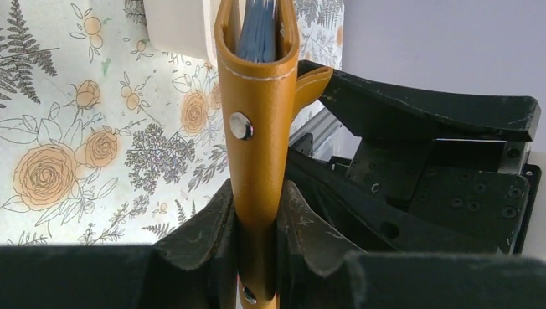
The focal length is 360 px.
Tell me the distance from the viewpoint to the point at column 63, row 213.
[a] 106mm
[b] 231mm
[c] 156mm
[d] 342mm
b
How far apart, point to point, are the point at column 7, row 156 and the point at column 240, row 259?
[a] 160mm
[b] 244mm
a
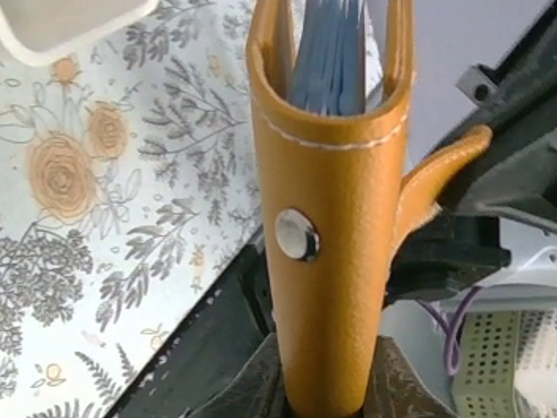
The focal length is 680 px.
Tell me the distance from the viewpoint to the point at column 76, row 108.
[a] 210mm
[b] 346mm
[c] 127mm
b
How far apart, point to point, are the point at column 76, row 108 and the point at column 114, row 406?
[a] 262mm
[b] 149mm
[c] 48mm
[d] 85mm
b
